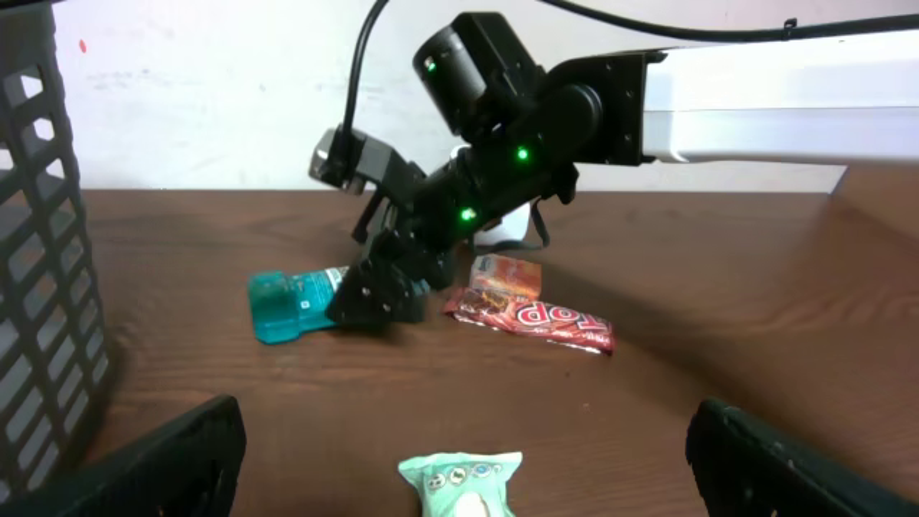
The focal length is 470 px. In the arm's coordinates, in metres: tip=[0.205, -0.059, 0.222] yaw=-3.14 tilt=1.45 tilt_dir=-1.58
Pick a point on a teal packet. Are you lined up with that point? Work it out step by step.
Teal packet: at (457, 480)
Where the gripper would land, going straight down: below the image
Error right in the image ≈ 0.028 m
Error up in the image ≈ 0.114 m
Image right, in the arm's axes = (cos(yaw), sin(yaw)) = (cos(-3.14), sin(-3.14)) = (-1.000, -0.002)
Image up, in the arm's axes = (-sin(yaw), cos(yaw)) = (0.002, -1.000)
Move = error right × image right + error up × image up = 0.028 × (-1.000, -0.002) + 0.114 × (0.002, -1.000) = (-0.028, -0.114) m
New position = tip + move = (0.205, -0.059) + (-0.028, -0.114) = (0.177, -0.173) m
Length of the move = √((-0.028)² + (-0.114)²) = 0.117 m
Lined up (within 0.02 m)? 0.117 ≥ 0.02, so no
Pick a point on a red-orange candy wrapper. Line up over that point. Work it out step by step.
Red-orange candy wrapper: at (524, 316)
Where the gripper would land, going straight down: below the image
Error right in the image ≈ 0.094 m
Error up in the image ≈ 0.301 m
Image right, in the arm's axes = (cos(yaw), sin(yaw)) = (cos(-3.14), sin(-3.14)) = (-1.000, -0.002)
Image up, in the arm's axes = (-sin(yaw), cos(yaw)) = (0.002, -1.000)
Move = error right × image right + error up × image up = 0.094 × (-1.000, -0.002) + 0.301 × (0.002, -1.000) = (-0.093, -0.301) m
New position = tip + move = (0.205, -0.059) + (-0.093, -0.301) = (0.112, -0.360) m
Length of the move = √((-0.093)² + (-0.301)²) = 0.315 m
Lined up to begin with (within 0.02 m)? 0.315 ≥ 0.02, so no
